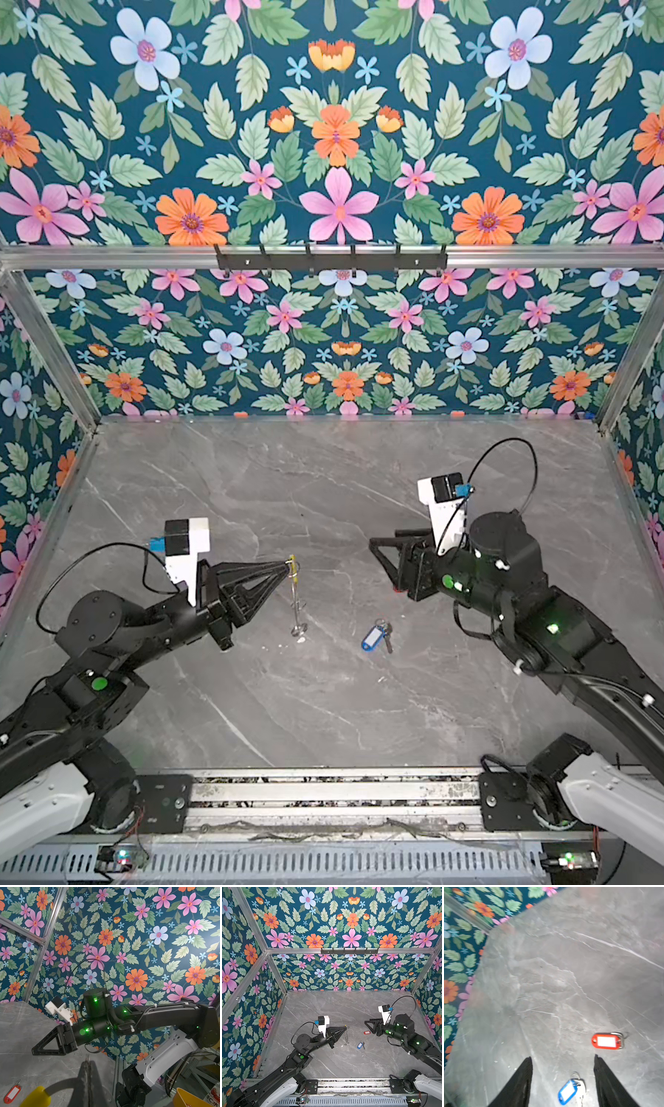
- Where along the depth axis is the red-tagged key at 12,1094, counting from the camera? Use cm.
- 29.4 cm
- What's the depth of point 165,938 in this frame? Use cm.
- 70.5 cm
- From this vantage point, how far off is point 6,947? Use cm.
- 54.5 cm
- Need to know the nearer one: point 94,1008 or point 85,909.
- point 94,1008
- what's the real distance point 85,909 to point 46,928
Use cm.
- 26.9 cm
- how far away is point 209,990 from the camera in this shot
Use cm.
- 70.9 cm
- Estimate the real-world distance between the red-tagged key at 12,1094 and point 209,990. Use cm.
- 90.4 cm
